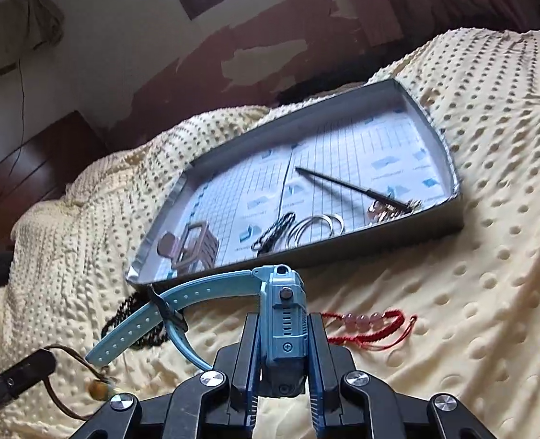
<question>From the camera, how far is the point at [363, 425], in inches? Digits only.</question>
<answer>2.2</answer>
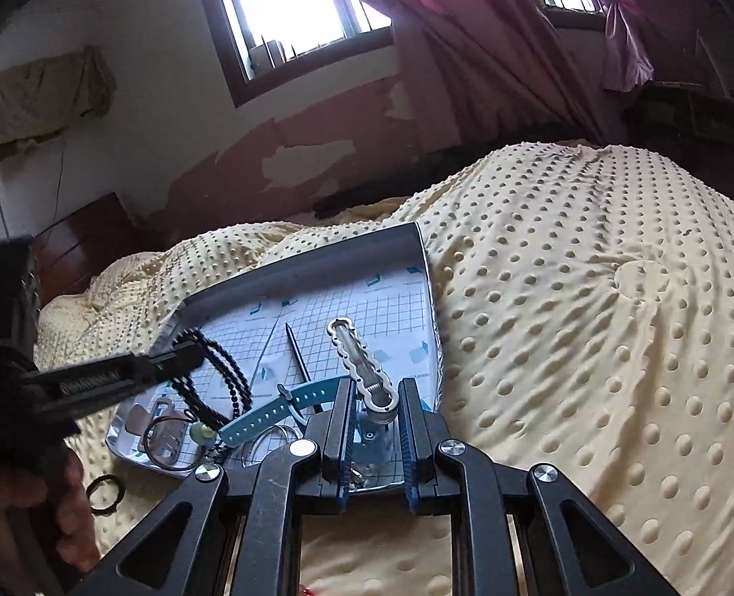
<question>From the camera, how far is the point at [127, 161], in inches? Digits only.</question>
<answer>44.3</answer>
